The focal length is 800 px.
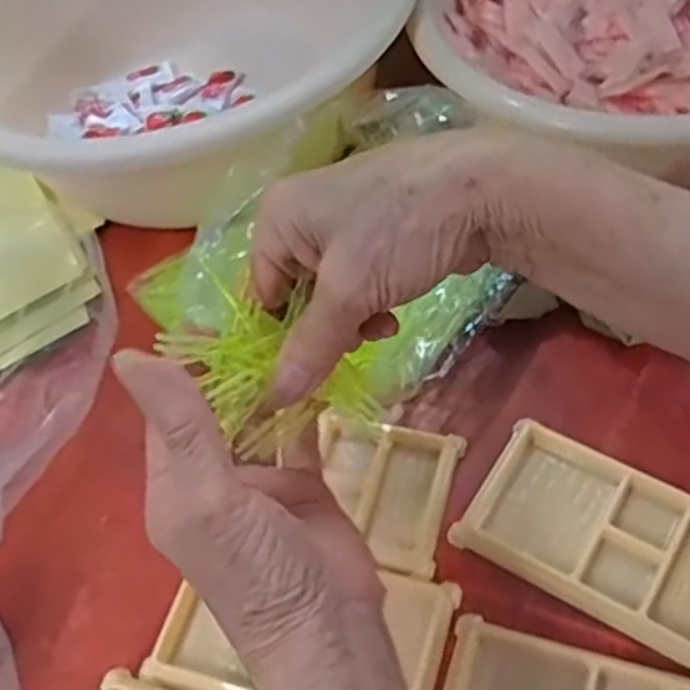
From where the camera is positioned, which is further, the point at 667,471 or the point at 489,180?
the point at 667,471

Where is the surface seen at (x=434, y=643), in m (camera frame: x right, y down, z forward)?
(0.042, 0.141, 0.368)

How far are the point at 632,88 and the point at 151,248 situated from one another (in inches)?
13.38

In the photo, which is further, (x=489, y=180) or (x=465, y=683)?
(x=465, y=683)

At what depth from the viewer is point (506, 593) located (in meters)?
0.380

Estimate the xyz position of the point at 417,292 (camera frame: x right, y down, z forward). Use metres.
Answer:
(0.025, -0.018, 0.275)

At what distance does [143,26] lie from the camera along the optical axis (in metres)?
0.680

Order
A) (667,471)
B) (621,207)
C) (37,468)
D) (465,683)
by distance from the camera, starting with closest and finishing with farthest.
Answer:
(621,207) < (465,683) < (667,471) < (37,468)

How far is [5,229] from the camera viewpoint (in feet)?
1.920

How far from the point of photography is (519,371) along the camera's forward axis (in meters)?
0.449

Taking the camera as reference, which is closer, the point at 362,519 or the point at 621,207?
the point at 621,207

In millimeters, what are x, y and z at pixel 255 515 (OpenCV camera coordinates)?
(-29, 57, 266)

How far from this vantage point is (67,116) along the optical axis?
63.2 cm

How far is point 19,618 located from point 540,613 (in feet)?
0.863

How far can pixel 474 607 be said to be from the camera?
37.8 centimetres

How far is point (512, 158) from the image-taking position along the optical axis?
258 millimetres

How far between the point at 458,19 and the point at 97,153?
0.858ft

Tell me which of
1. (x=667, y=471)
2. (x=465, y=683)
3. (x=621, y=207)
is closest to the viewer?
(x=621, y=207)

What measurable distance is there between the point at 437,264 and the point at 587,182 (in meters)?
0.055

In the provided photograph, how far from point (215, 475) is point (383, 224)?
0.099 metres

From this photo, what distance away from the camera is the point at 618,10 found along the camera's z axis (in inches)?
21.79

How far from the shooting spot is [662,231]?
9.87 inches

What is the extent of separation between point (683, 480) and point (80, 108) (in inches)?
20.17
